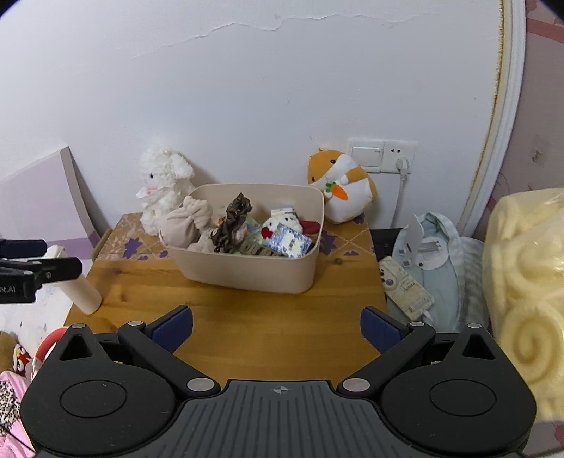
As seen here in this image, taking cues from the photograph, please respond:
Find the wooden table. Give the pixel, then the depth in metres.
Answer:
(246, 317), 0.470 metres

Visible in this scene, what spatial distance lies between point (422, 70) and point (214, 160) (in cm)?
54.2

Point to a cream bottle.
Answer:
(79, 285)

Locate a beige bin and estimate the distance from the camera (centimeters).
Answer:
[246,274], 45.2 centimeters

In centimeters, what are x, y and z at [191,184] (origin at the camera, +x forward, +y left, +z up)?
(63.3, 23.0, 16.2)

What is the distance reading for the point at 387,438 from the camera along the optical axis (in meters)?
0.04

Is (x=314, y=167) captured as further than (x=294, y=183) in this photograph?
No

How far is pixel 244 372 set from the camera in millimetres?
396

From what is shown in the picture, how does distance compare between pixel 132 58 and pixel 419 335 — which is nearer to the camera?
pixel 419 335

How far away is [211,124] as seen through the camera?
55.0 centimetres

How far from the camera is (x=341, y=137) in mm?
563

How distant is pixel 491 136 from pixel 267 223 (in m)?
0.63

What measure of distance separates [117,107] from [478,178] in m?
0.99

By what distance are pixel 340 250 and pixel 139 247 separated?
51.6 centimetres

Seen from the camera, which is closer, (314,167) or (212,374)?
(212,374)

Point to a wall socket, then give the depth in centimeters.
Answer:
(382, 155), 57.9 centimeters

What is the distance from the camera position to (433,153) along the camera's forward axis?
1.843 ft

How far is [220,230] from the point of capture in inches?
16.93

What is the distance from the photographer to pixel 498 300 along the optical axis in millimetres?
245

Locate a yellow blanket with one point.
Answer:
(525, 282)

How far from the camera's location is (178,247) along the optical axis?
455mm

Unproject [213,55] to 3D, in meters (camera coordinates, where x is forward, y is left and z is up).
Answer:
(0.428, 0.142, 0.400)

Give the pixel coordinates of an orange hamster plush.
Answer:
(340,186)
